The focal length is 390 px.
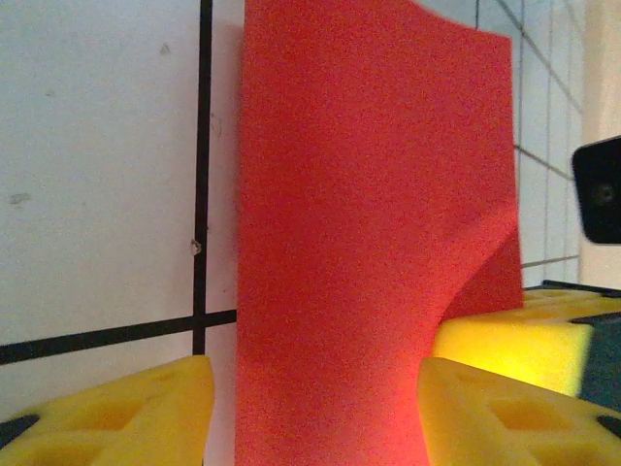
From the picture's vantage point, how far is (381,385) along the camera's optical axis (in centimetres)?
11.6

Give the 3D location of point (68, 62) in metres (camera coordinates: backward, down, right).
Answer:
(-0.083, -0.038, -0.053)

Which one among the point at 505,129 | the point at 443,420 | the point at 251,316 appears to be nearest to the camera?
the point at 443,420

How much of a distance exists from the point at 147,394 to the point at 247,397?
3.9 centimetres

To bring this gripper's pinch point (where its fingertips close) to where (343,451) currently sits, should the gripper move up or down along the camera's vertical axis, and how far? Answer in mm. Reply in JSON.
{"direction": "down", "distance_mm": 31}

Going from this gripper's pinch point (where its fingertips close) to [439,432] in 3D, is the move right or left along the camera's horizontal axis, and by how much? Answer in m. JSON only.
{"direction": "right", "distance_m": 0.026}

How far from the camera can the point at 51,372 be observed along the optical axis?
0.082 meters

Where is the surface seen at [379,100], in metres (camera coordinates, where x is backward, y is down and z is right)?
(-0.115, -0.040, 0.021)

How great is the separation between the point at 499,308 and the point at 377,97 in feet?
0.254

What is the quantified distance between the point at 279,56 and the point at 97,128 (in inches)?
1.98

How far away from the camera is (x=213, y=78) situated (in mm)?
109

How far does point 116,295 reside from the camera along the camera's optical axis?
9.2 cm

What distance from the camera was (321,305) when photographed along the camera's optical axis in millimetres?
111

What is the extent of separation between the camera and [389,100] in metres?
0.115

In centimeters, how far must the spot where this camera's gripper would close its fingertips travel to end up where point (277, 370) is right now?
1.7

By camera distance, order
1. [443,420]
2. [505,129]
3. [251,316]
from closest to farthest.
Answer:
[443,420] → [251,316] → [505,129]

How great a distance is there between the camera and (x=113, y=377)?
91 mm

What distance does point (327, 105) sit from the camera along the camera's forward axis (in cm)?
11.0

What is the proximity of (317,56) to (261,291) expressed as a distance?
0.068m

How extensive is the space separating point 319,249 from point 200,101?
5.3 centimetres

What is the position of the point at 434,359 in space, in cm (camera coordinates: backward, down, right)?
(-8.7, 2.8, 2.8)

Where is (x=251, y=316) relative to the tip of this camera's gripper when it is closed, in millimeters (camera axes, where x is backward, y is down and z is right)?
(-11, -12, -17)

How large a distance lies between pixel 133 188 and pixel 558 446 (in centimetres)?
9.9

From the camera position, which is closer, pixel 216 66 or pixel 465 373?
pixel 465 373

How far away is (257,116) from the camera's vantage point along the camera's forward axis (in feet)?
0.342

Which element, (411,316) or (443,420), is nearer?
(443,420)
